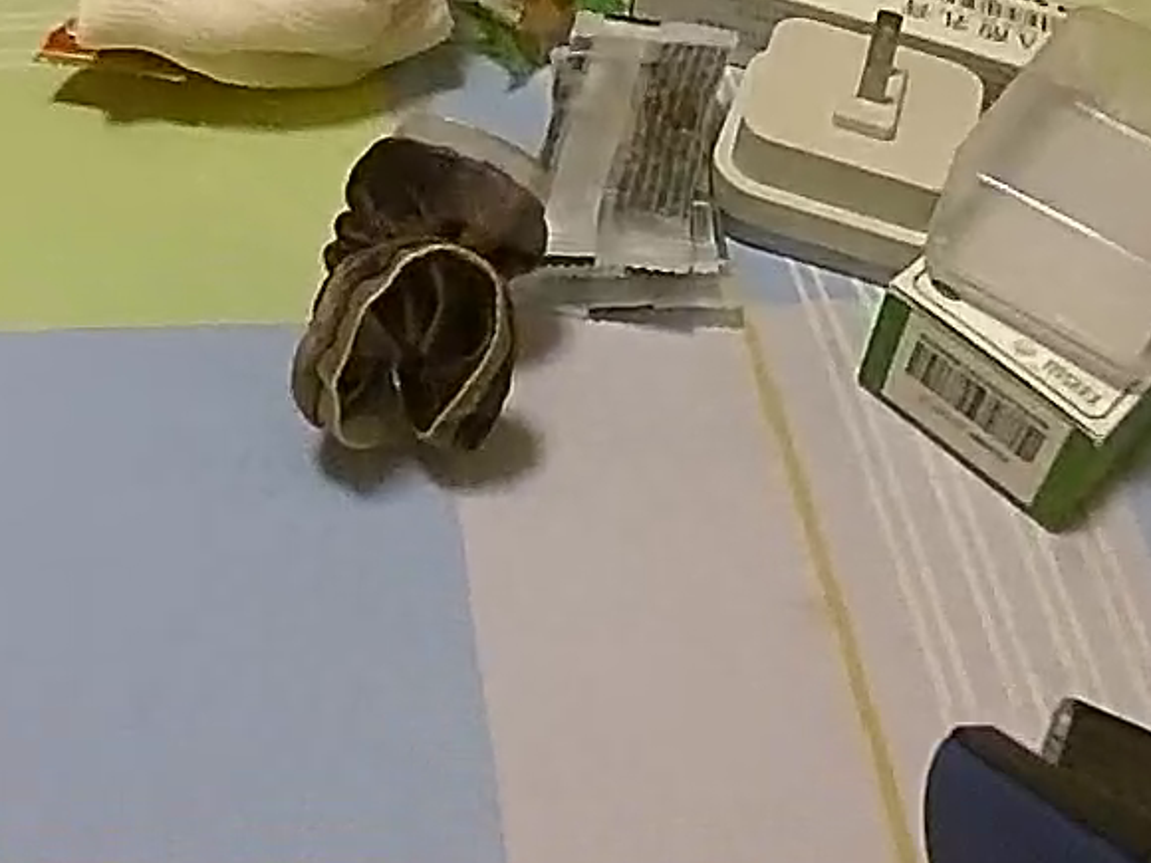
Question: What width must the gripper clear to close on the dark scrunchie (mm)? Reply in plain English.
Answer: 36 millimeters wide.

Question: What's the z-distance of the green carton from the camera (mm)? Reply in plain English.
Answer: 286 millimeters, roughly.

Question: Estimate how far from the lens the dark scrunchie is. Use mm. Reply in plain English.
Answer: Somewhere near 270 millimeters.

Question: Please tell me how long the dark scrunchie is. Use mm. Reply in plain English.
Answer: Looks like 62 millimeters.

